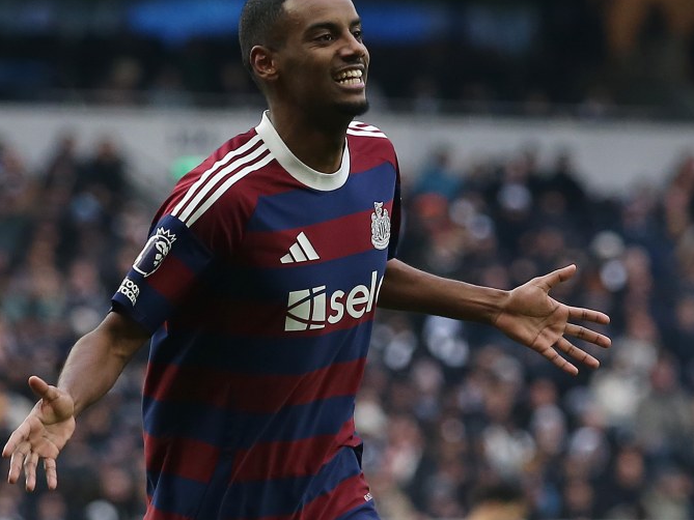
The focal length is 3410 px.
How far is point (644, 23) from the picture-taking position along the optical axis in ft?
161

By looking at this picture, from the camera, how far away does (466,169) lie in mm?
40900

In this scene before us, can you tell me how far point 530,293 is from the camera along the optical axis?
967 centimetres

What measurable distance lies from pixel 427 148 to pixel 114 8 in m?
5.19

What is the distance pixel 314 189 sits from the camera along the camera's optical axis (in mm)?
9197

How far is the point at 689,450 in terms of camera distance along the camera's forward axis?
103ft

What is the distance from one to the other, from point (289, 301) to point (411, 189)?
2839 centimetres

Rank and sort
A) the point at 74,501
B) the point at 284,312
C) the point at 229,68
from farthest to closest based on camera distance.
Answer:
1. the point at 229,68
2. the point at 74,501
3. the point at 284,312

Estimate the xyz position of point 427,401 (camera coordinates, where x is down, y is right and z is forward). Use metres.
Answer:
(1.23, 0.70, 29.61)

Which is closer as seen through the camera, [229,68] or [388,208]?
[388,208]

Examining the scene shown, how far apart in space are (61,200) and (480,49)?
15.3 meters

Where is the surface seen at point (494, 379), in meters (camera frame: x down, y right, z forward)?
(1.07, 1.32, 30.46)

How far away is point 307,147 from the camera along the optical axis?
30.2 ft

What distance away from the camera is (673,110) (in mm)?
47500

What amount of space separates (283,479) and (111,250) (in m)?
22.7

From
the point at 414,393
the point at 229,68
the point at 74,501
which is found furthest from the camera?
the point at 229,68

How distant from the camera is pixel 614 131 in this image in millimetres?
44486

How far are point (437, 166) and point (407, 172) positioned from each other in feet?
5.52

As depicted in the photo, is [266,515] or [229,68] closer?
[266,515]

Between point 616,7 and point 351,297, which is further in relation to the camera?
point 616,7

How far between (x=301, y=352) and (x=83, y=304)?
20.4 m

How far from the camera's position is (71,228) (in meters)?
31.8

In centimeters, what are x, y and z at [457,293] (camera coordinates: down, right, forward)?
(10, 32, 998)
